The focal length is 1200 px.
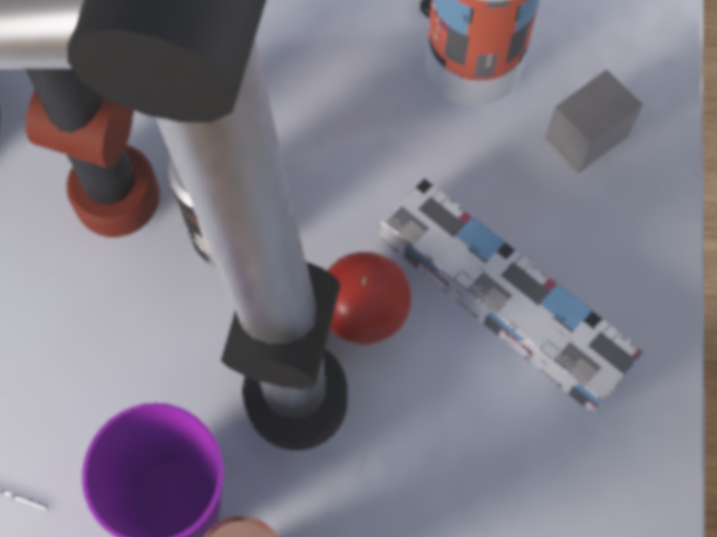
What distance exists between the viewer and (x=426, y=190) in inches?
34.91

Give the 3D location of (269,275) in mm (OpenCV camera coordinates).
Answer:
(-42, 3, 565)

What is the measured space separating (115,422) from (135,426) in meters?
0.023

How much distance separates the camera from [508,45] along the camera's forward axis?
2.866 ft

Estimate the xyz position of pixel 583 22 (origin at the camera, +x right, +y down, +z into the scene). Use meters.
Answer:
(0.180, -0.198, 0.979)

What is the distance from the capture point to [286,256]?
560 millimetres

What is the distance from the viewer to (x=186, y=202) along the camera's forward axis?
796 mm

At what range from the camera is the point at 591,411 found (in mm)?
865

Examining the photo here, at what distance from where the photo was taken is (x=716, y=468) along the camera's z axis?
1.695m

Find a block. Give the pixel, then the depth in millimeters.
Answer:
(593, 121), 890 millimeters

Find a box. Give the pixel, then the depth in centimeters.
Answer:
(510, 294), 85.9 centimeters

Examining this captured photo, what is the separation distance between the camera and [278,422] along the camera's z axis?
83.0 cm

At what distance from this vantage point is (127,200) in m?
0.887
